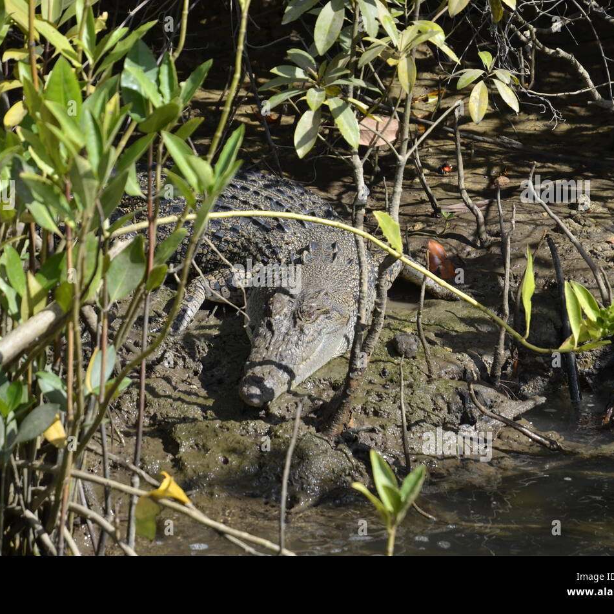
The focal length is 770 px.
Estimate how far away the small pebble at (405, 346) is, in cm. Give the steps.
Edge pixels: (391, 344), (419, 344)
Physical span ≈ 15.9 cm
Apparent span = 419 - 391 = 28 px
Distance = focal length × physical span / apparent span = 770 × 15.9 / 28 = 437.2 cm
